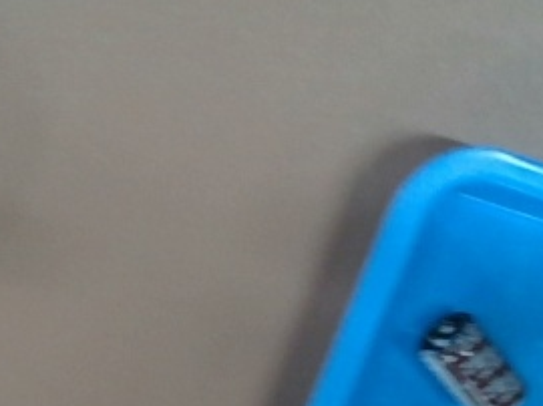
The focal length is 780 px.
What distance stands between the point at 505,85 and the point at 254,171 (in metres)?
0.116

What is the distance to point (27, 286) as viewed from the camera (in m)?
0.365

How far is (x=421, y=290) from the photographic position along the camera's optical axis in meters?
0.378

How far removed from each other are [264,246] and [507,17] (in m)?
0.144

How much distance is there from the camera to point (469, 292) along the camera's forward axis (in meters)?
0.381

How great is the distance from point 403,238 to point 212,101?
0.103m

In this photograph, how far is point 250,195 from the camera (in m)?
0.365

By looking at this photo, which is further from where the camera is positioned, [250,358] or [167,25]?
[250,358]

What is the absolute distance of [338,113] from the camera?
14.22 inches

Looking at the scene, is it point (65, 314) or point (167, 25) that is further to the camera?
point (65, 314)

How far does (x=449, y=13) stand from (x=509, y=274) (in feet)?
0.403

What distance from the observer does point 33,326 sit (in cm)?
36.9

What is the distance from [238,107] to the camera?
0.357 m

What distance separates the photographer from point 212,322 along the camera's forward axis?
14.84 inches

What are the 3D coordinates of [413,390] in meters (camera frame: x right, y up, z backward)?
(0.070, -0.094, -0.390)

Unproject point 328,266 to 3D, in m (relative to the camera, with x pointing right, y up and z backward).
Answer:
(0.027, -0.031, -0.376)

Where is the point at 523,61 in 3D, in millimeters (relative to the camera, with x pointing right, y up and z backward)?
(109, 60, -363)

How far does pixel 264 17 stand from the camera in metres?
0.350

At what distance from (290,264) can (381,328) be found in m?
0.054

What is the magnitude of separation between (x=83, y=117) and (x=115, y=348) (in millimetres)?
113

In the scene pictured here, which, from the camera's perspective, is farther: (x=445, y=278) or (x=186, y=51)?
(x=445, y=278)
